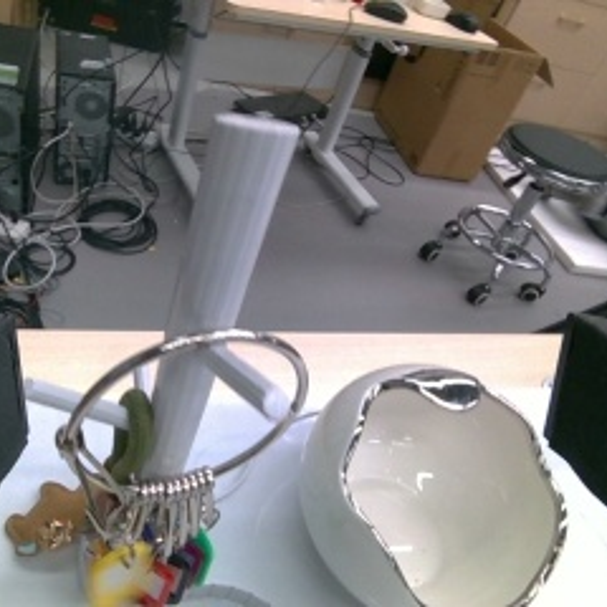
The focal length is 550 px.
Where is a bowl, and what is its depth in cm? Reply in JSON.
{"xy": [433, 504], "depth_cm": 33.3}
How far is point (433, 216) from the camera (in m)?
2.042
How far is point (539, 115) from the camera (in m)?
2.750
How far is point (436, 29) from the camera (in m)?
1.398
